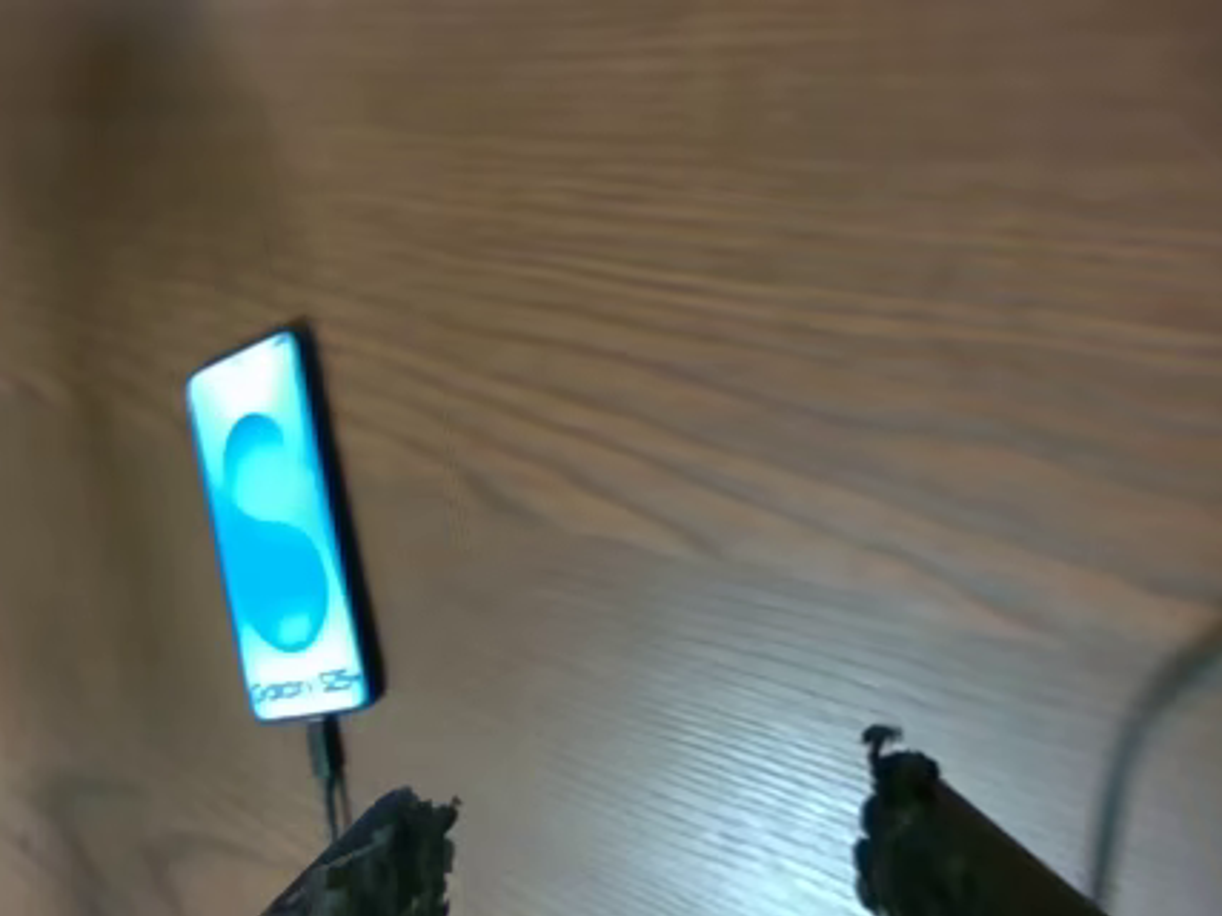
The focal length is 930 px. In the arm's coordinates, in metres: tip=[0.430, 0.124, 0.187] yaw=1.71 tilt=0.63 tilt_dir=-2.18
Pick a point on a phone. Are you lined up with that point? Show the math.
Phone: at (273, 482)
Going straight down, the gripper lands at: (942, 625)
Gap right in the image ≈ -0.263 m
Gap up in the image ≈ 0.042 m
Image right, in the arm's axes = (cos(yaw), sin(yaw)) = (cos(1.71), sin(1.71)) = (-0.139, 0.990)
Image up, in the arm's axes = (-sin(yaw), cos(yaw)) = (-0.990, -0.139)
Move = gap right × image right + gap up × image up = -0.263 × (-0.139, 0.990) + 0.042 × (-0.990, -0.139) = (-0.005, -0.266) m
New position = tip + move = (0.430, 0.124) + (-0.005, -0.266) = (0.425, -0.142) m
Distance to move = √((-0.005)² + (-0.266)²) = 0.266 m
Lined up (within 0.02 m)? 0.266 ≥ 0.02, so no
